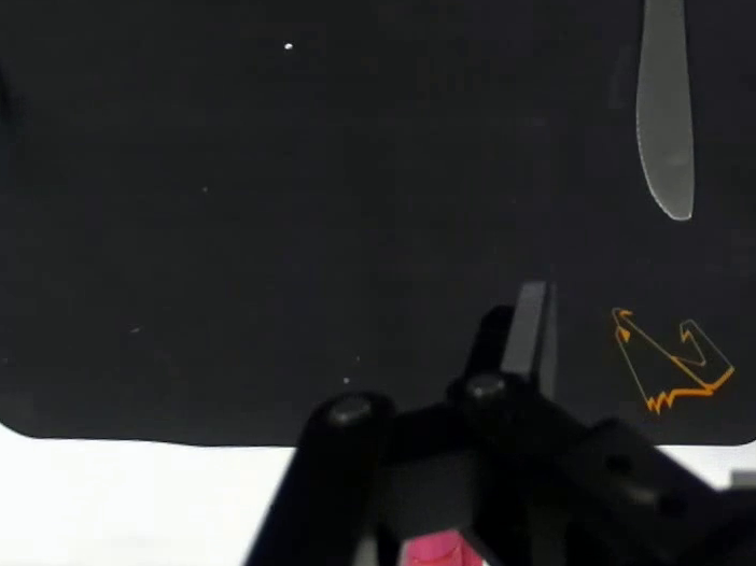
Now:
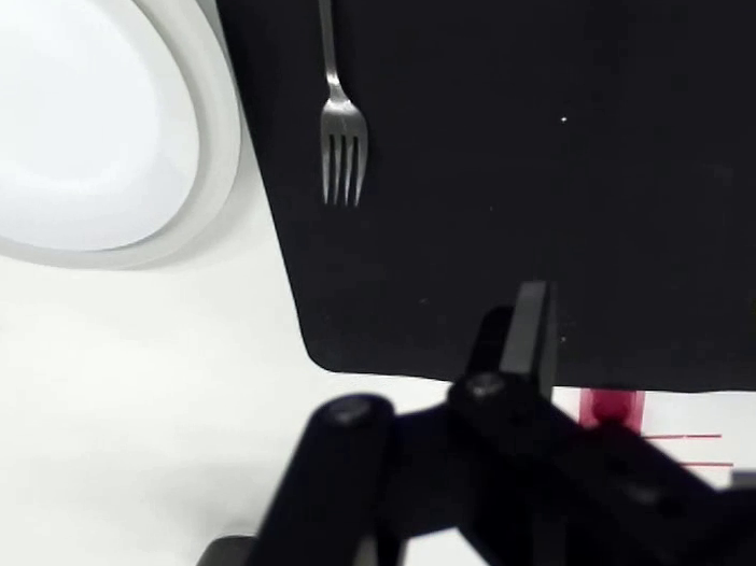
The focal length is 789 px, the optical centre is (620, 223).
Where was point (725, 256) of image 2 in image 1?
[558, 253]
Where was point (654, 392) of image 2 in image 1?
hidden
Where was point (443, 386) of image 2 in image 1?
[189, 453]
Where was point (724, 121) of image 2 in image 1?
[529, 45]
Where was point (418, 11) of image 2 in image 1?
out of view
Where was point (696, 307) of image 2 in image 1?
hidden
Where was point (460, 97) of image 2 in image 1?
[125, 14]
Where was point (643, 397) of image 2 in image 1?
hidden
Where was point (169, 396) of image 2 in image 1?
out of view
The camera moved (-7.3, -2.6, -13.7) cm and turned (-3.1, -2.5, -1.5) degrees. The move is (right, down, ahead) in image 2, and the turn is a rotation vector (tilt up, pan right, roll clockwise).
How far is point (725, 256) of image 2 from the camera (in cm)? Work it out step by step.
In image 1: (558, 253)
Lens distortion: small
Corrected for the turn = (558, 253) rotated by (3.1, 2.5, 1.5) degrees = (592, 209)
Shift in x = 592 − 725 = -133 px
Pixels from centre = 592 − 620 = -28 px
Depth = (focal length × move right − pixels from centre × move ahead) ÷ shift = (789 × (-7.3) − (-28) × (-13.7)) ÷ (-133) = (-5759.7 − 383.6) ÷ (-133) = -6143.3 ÷ (-133) = 46.2 cm
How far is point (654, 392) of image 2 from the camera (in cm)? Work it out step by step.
In image 1: hidden, so can't triangulate
Depth by eye ≈ 53.1 cm
